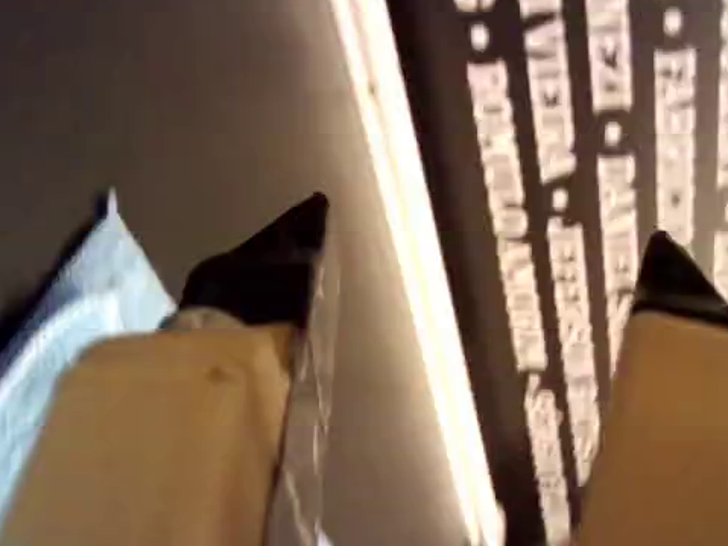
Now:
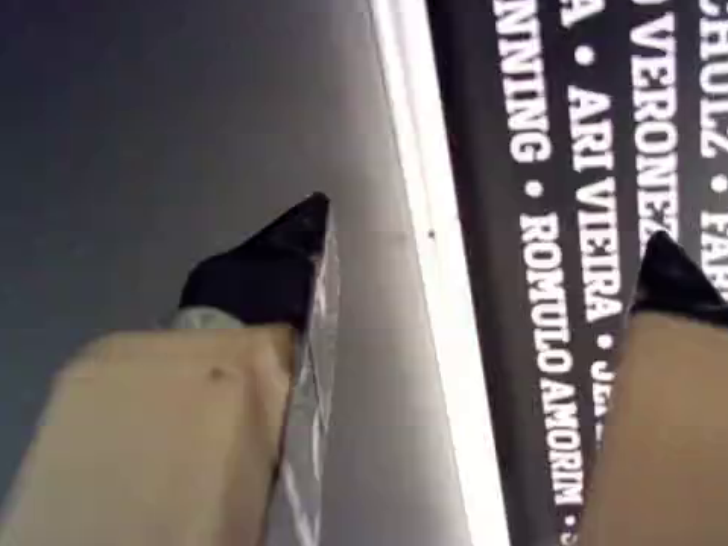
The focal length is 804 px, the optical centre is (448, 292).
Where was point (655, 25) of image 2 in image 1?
out of view
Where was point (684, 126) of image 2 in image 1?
out of view
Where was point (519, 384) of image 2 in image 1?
[475, 248]
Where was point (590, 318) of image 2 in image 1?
[544, 176]
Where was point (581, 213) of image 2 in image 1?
[530, 64]
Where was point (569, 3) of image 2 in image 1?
out of view
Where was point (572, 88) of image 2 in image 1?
out of view
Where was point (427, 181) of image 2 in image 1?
[364, 34]
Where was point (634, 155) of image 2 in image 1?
out of view
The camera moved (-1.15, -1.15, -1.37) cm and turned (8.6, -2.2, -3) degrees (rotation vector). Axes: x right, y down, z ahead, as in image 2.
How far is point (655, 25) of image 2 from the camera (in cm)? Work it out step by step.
In image 1: out of view, so can't triangulate
Estimated depth ≈ 48.1 cm
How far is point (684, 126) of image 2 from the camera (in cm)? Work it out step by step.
In image 1: out of view, so can't triangulate
Estimated depth ≈ 51.9 cm
